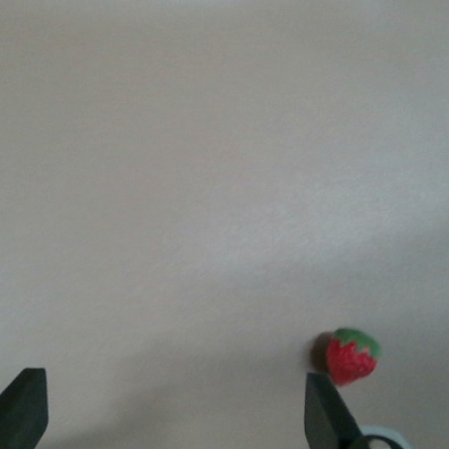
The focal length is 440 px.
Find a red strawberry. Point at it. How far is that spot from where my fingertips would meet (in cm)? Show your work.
Where the fingertips would meet: pixel (176, 397), depth ~ 16.4 cm
Red strawberry: pixel (353, 352), depth ~ 25.5 cm
Forward = object depth - fingertip depth = 25.5 - 16.4 = 9.1 cm
Right of the fingertips ~ 9.7 cm
Down from the fingertips ~ 0.8 cm
Distance = sqrt(forward**2 + right**2 + down**2) = sqrt(9.1**2 + 9.7**2 + 0.8**2) = 13.3 cm
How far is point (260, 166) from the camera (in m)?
0.294
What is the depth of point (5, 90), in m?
0.273
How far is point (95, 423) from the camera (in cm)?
24.9
